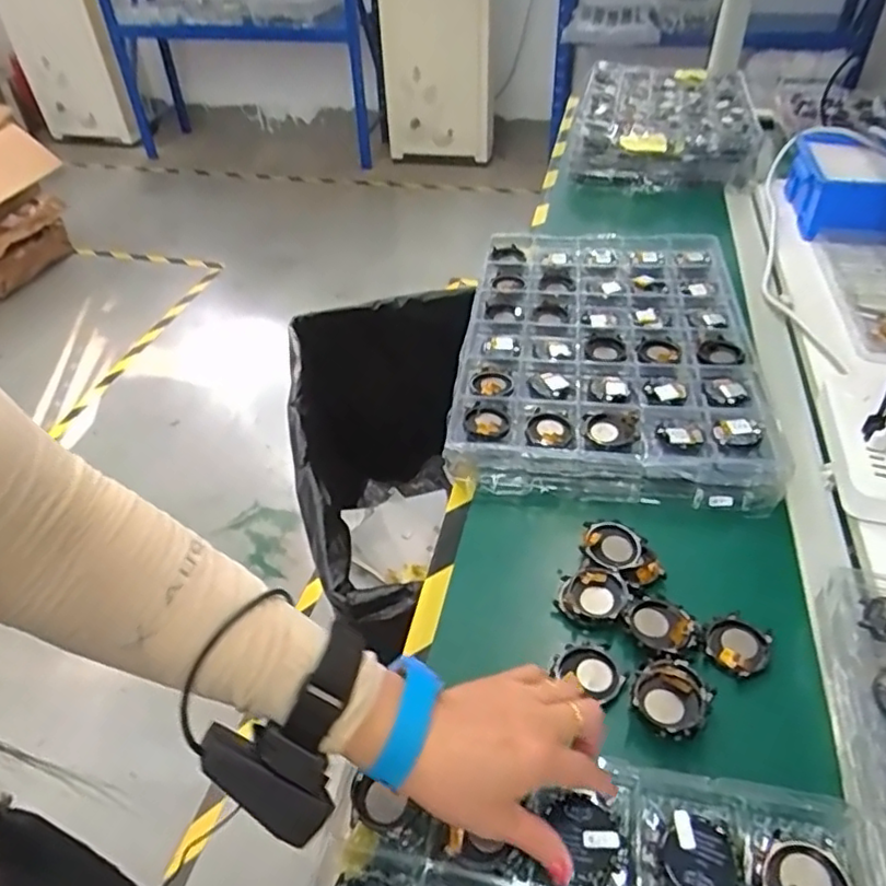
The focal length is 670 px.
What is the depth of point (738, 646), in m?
0.493
